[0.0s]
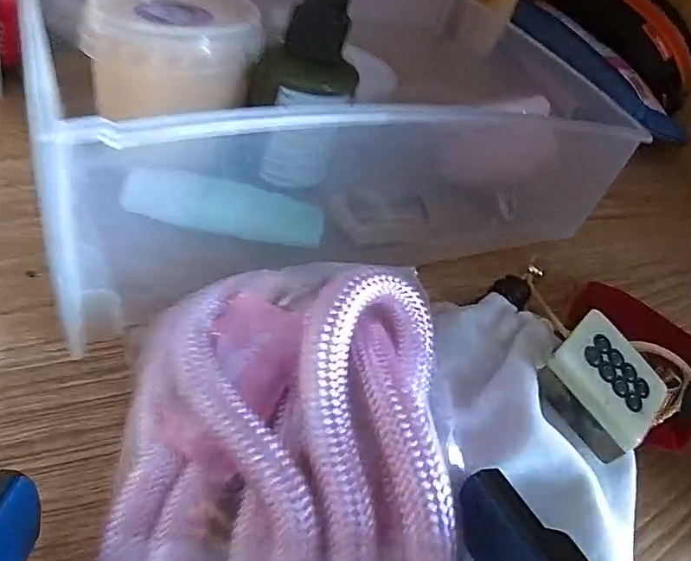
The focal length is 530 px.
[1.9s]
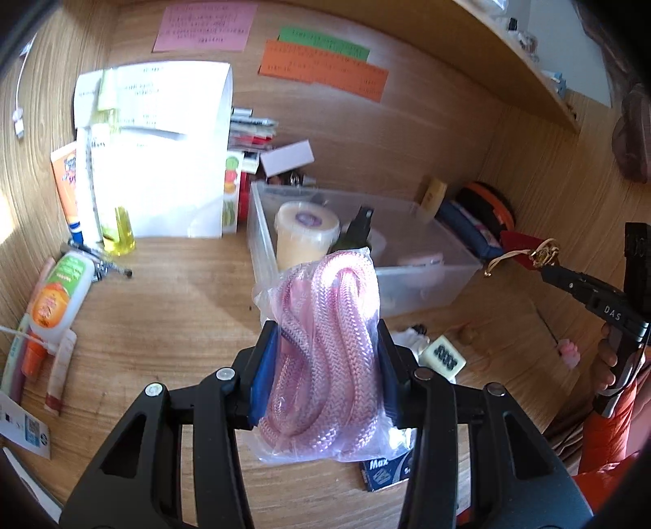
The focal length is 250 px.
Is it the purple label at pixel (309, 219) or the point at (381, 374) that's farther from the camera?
the purple label at pixel (309, 219)
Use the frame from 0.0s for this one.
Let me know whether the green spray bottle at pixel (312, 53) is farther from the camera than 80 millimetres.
yes
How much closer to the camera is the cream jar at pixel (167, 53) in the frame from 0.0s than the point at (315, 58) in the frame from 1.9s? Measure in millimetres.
136 millimetres
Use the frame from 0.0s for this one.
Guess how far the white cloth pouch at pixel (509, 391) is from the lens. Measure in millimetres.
approximately 125 millimetres
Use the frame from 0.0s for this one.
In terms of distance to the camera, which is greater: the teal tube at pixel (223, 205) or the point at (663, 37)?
the point at (663, 37)
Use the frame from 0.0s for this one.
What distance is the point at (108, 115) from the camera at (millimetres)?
approximately 175 millimetres
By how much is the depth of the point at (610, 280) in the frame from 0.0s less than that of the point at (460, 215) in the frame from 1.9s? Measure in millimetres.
186 millimetres
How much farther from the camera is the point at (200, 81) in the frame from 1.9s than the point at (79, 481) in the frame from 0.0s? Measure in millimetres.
34 millimetres
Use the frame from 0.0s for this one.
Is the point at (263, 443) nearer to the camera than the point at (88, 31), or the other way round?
the point at (263, 443)
